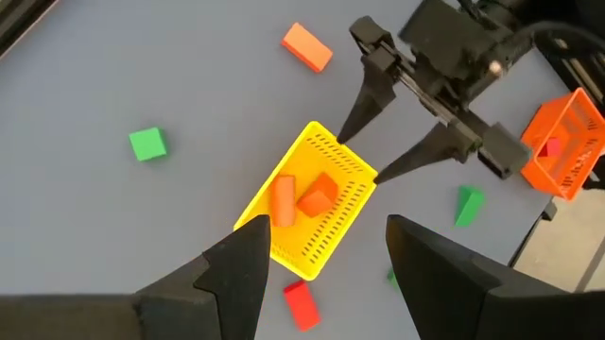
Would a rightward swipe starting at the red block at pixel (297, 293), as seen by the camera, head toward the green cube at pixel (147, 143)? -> no
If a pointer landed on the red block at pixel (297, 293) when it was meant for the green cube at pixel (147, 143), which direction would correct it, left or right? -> left
